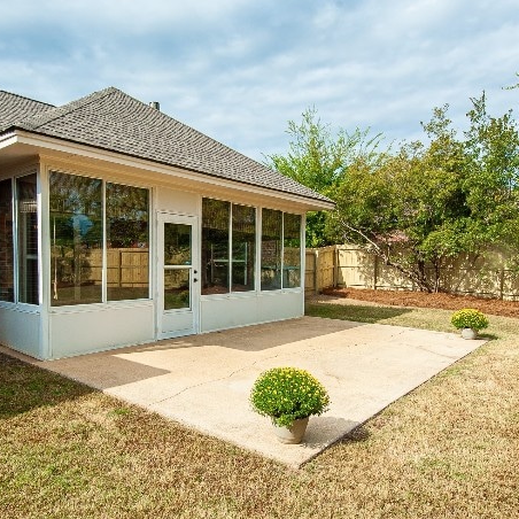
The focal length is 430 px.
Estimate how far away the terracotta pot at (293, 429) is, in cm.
375.4
